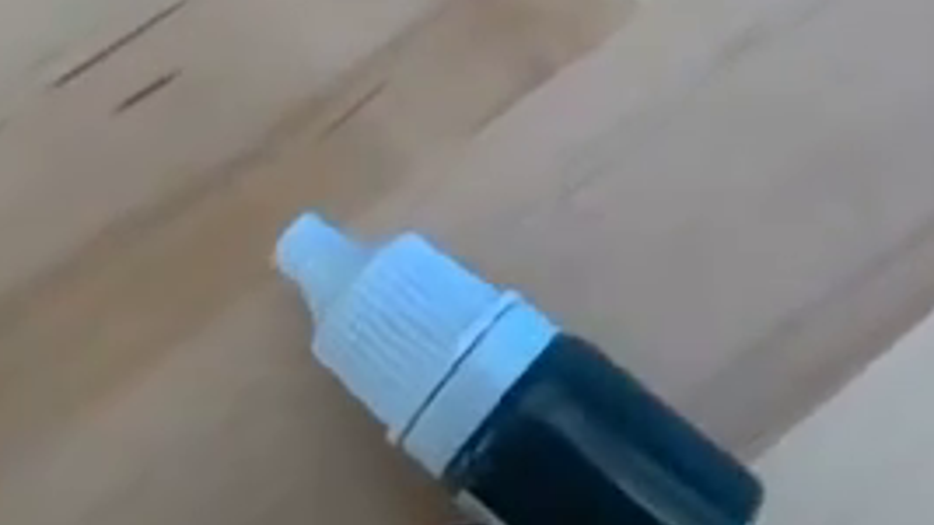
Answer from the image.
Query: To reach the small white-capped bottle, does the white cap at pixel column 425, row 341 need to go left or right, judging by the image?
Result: right
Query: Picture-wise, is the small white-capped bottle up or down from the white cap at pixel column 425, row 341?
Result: down
